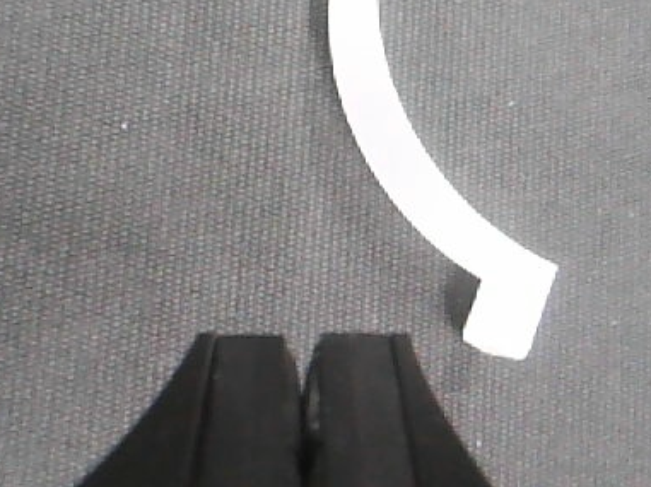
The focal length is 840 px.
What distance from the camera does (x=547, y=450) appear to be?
250 millimetres

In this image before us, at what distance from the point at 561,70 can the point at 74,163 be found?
0.463 ft

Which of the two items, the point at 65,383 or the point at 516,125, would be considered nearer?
the point at 65,383

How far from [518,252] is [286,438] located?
0.460ft

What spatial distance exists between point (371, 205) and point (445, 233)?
0.03 metres

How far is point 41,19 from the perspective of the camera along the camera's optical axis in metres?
0.21

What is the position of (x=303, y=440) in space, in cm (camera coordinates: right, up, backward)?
(-0.2, -2.0, -9.0)

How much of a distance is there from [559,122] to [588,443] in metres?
0.09

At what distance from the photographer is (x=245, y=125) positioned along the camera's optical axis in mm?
224

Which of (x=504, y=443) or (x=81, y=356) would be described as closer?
(x=81, y=356)

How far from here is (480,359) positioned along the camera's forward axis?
0.24 meters

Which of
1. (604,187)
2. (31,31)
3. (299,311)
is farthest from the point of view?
(604,187)

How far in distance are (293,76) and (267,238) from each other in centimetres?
4.5

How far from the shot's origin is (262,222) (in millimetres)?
226

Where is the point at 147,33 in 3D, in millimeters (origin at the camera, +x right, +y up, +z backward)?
(-47, 55, -216)

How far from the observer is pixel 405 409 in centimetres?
9.3

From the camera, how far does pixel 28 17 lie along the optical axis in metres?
0.21

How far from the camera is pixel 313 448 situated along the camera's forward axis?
0.09 metres

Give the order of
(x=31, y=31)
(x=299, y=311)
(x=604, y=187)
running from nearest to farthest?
(x=31, y=31) → (x=299, y=311) → (x=604, y=187)

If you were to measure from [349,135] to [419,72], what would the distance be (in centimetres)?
2.8

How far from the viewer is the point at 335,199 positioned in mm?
231

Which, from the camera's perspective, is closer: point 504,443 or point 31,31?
point 31,31

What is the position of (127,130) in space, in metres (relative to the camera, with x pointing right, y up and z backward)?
(-0.051, 0.029, -0.215)
